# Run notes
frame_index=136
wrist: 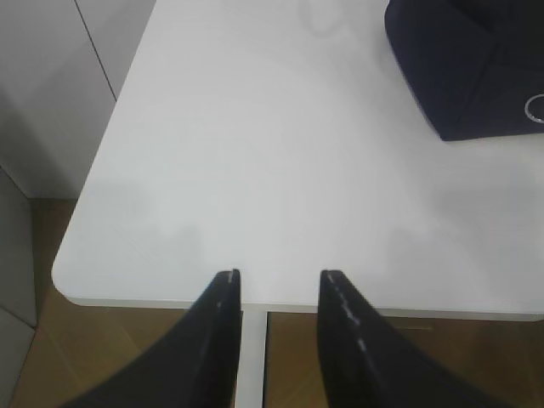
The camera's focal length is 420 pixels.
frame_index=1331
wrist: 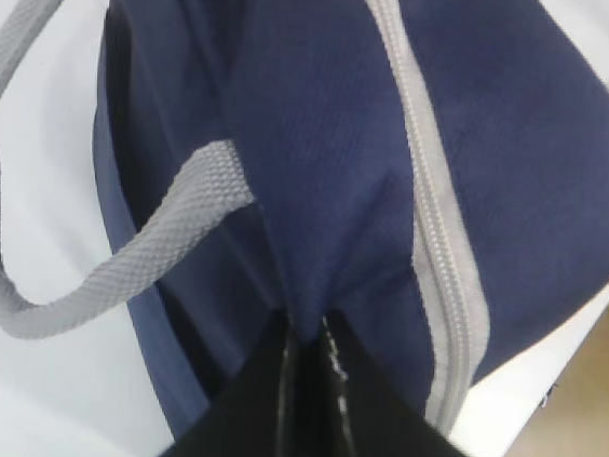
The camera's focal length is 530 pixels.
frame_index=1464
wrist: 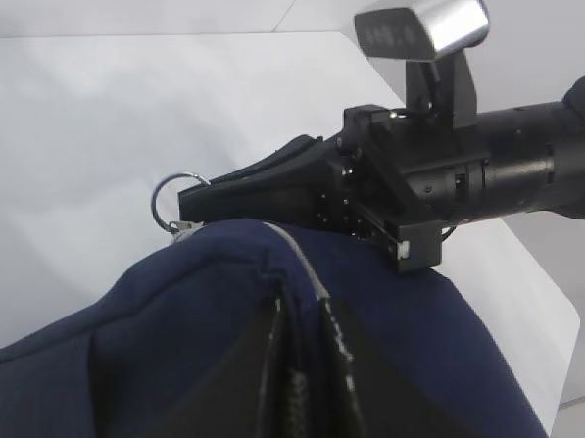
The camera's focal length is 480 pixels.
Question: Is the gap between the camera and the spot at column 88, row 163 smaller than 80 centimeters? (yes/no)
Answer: Yes.

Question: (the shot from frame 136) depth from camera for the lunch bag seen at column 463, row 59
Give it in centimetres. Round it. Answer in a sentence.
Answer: I'd say 38 centimeters.

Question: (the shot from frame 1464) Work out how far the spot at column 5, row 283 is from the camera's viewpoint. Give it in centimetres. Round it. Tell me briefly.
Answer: 30 centimeters or so.

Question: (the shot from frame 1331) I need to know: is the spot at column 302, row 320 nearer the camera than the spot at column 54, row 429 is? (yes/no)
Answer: Yes.

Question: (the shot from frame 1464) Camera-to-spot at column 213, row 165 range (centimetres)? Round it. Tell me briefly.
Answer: Close to 47 centimeters.

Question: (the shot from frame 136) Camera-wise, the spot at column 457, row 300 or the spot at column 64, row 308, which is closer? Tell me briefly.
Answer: The spot at column 457, row 300.

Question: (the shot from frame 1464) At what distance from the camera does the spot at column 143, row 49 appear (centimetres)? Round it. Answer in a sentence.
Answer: It's about 50 centimeters away.

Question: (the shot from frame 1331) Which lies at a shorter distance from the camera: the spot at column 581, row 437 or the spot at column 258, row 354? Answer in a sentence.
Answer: It's the spot at column 258, row 354.

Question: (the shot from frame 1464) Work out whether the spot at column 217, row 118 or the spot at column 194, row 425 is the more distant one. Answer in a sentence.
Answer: The farther one is the spot at column 217, row 118.

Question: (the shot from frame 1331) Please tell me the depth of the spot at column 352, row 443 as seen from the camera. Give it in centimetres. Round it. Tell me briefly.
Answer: Close to 7 centimeters.

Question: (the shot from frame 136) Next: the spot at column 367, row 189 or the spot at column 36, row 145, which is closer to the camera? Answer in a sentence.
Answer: The spot at column 367, row 189 is the nearer one.

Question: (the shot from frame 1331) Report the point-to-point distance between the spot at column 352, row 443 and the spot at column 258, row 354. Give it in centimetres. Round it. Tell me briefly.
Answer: Approximately 3 centimeters.

